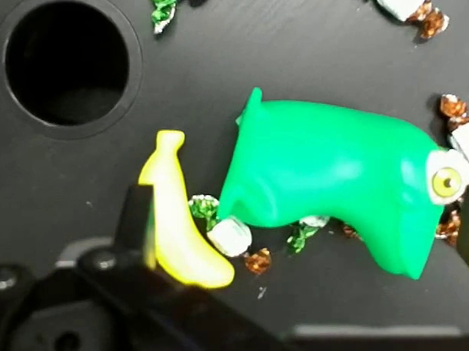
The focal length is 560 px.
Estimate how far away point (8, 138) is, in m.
0.338
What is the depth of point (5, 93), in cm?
33.5
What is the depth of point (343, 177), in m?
0.285
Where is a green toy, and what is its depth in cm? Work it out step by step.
Pixel: (330, 160)
Edge pixels: (235, 145), (441, 210)
Span in the image = sqrt((441 - 235)^2 + (210 - 145)^2) = 216 px
Physical span ≈ 11.4 cm
Depth = focal length * physical span / span in the image = 560 * 11.4 / 216 = 29.6 cm
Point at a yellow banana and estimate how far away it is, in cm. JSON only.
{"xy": [191, 260], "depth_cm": 32.6}
